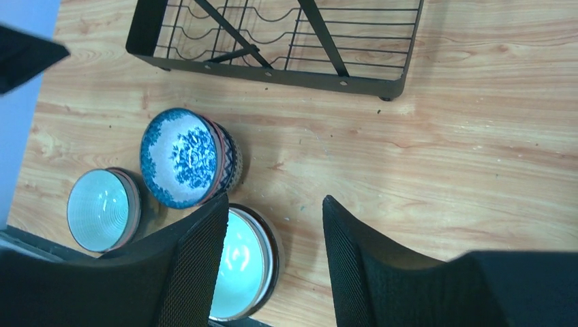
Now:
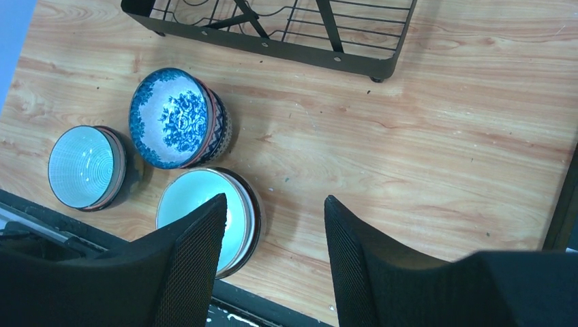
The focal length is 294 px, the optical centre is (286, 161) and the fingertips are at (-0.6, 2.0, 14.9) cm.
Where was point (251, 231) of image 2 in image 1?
[269, 268]
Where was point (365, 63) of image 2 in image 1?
[372, 85]
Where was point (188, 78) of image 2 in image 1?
[194, 116]
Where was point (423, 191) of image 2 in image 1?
[447, 212]
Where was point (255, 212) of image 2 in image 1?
[272, 247]
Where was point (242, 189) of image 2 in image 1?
[257, 225]
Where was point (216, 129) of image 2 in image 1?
[226, 165]
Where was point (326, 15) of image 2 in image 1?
[325, 41]
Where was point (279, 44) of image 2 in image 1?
[282, 73]
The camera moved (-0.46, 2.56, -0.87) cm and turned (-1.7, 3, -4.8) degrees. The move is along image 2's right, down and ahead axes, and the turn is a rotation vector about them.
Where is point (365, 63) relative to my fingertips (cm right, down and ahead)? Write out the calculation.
Match in image 1: (372, 85)
Lens distortion: small
Without the rotation = (372, 85) rotated by (1.7, -3, 4.8) degrees = (362, 84)
Parallax in y = 84 - 63 = 21 px
Pixels from centre = 84 - 161 = -77 px
Depth = (focal length * move down - pixels from centre * move ahead) / parallax = (294 * 2.56 - (-77) * (-0.87)) / 21 = (752.64 - 66.99) / 21 = 685.65 / 21 = 32.6 cm
Right of the camera ~ 8.9 cm
Down from the camera ~ -11.1 cm
Offset = (right, down, depth) - fingertips = (8.9, -11.1, 32.6) - (-0.6, 2.0, 14.9) = (9.5, -13.1, 17.7) cm
Between the fingers? no
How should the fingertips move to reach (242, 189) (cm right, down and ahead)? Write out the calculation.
Match in image 1: (257, 225)
Lens distortion: small
Without the rotation = (257, 225) rotated by (1.7, -3, 4.8) degrees = (237, 213)
Parallax in y = 213 - 189 = 24 px
Pixels from centre = 213 - 161 = 52 px
Depth = (focal length * move down - pixels from centre * move ahead) / parallax = (294 * 2.56 - 52 * (-0.87)) / 24 = (752.64 - (-45.24)) / 24 = 797.88 / 24 = 33.2 cm
Right of the camera = (x - centre x) * depth / focal length = (242 - 286) * 33.2 / 294 = -5.0 cm
Down from the camera = (y - centre y) * depth / focal length = (189 - 161) * 33.2 / 294 = 3.2 cm
Offset = (right, down, depth) - fingertips = (-5.0, 3.2, 33.2) - (-0.6, 2.0, 14.9) = (-4.4, 1.2, 18.3) cm
Between the fingers? no
